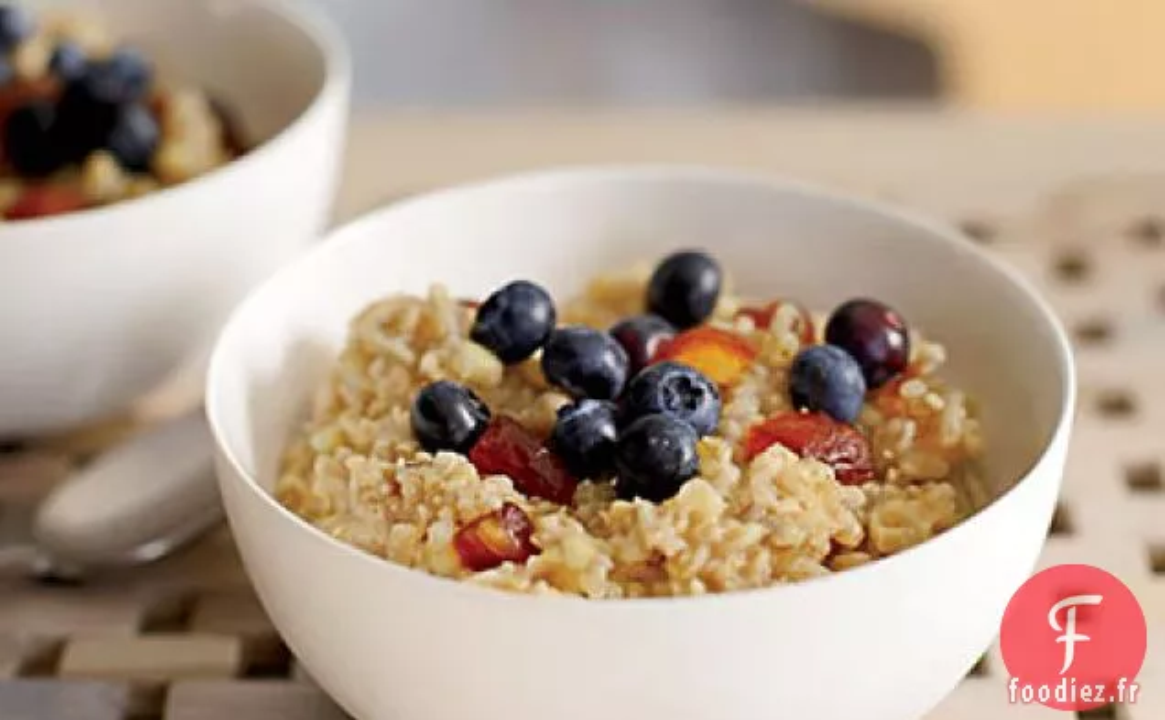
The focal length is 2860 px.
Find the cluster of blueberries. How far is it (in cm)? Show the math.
Location: (642, 391)
Edge pixels: (414, 402), (905, 354)
Size in the image = √((905 - 414)² + (402 - 354)²) = 493 px
Physical size ≈ 7.9 cm
Distance from the camera = focal length × physical size / size in the image = 2860 × 7.9 / 493 = 45.8 cm
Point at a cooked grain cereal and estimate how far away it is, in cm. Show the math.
Location: (605, 530)
Edge pixels: (292, 442), (979, 486)
Size in the image = √((979 - 292)² + (486 - 442)²) = 688 px
Physical size ≈ 10.6 cm
Distance from the camera = focal length × physical size / size in the image = 2860 × 10.6 / 688 = 44.1 cm
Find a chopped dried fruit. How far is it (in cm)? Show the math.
Location: (816, 442)
Edge pixels: (753, 425), (871, 458)
Size in the image = √((871 - 753)² + (458 - 425)²) = 123 px
Physical size ≈ 1.9 cm
Distance from the camera = focal length × physical size / size in the image = 2860 × 1.9 / 123 = 44.2 cm
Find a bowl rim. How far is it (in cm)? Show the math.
Location: (643, 171)
Edge pixels: (211, 376), (1068, 354)
Size in the image = √((1068 - 211)² + (376 - 354)²) = 857 px
Physical size ≈ 15.3 cm
Distance from the camera = focal length × physical size / size in the image = 2860 × 15.3 / 857 = 51.1 cm
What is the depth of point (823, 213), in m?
0.519
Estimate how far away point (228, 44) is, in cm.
60.3
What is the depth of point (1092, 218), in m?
0.603
